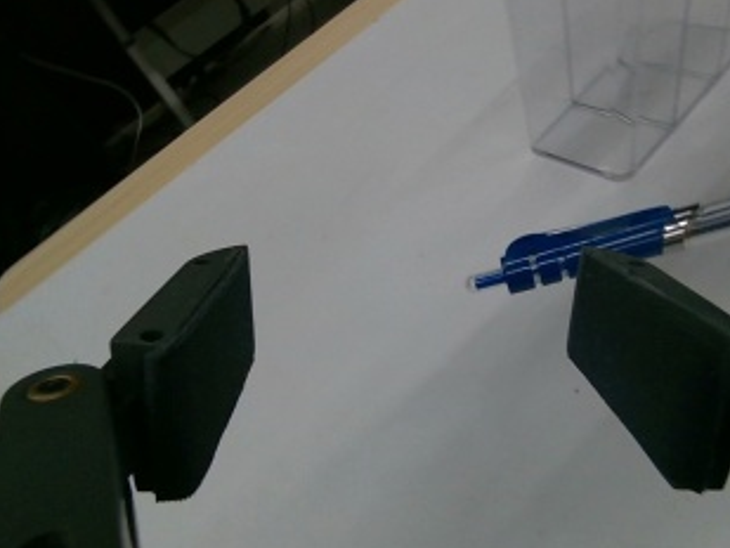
camera to the spot at pixel (315, 38) distance pls
(in cm) Number only. 51.4
Which one's further back, the spot at pixel (256, 315) or the spot at pixel (296, 53)? spot at pixel (296, 53)
Camera distance of the spot at pixel (128, 88) (cm)? Number only. 159.2
The spot at pixel (258, 20) and the spot at pixel (582, 180): distance (cm)? Number only. 212.1
What's the depth to the spot at pixel (324, 348) (cm)? Number only. 26.1
Which one is deeper in the image, the spot at pixel (582, 180) or the spot at pixel (258, 20)? spot at pixel (258, 20)
